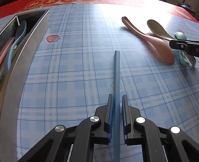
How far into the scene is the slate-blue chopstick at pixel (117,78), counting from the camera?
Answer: About 14.7cm.
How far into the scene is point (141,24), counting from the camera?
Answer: About 24.5cm.
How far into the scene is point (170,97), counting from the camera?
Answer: About 13.7cm.
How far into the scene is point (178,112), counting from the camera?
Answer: About 12.4cm.
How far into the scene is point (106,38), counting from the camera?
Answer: About 19.7cm.
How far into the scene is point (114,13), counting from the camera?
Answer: About 26.2cm.
